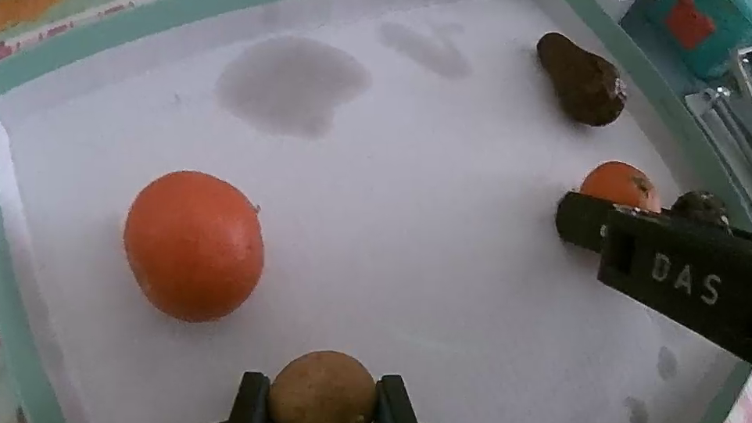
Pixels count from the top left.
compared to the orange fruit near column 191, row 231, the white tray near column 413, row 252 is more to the right in this shot.
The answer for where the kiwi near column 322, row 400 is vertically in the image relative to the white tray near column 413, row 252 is down.
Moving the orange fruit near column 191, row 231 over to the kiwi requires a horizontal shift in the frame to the right.
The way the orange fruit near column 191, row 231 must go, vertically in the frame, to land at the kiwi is down.
